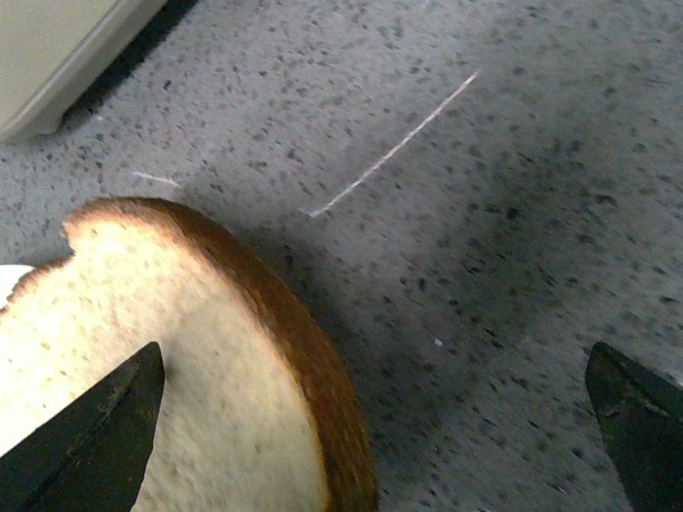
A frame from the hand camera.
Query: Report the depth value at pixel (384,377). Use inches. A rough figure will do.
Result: From the viewpoint of this photo, pixel (384,377) is 5 in away.
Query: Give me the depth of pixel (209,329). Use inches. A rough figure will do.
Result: Pixel (209,329) lies at roughly 4 in from the camera.
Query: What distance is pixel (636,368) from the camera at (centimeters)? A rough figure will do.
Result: The distance between the lens and pixel (636,368) is 10 cm.
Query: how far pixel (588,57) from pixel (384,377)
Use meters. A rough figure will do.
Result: As the crow flies, pixel (588,57) to pixel (384,377) is 0.08 m.
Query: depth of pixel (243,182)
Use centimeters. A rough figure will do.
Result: Relative to the camera, pixel (243,182) sits at a depth of 14 cm.
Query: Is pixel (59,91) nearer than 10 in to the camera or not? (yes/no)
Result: Yes
